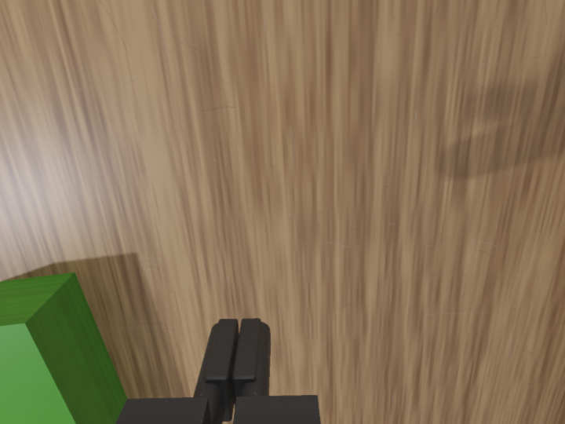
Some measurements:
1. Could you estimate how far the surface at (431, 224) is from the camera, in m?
0.19 meters
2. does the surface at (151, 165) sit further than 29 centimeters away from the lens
No
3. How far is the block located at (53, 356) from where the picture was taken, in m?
0.17 meters
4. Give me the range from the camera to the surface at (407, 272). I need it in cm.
20 centimeters
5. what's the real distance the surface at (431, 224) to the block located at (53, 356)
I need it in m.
0.20 meters
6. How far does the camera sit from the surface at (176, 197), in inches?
7 inches
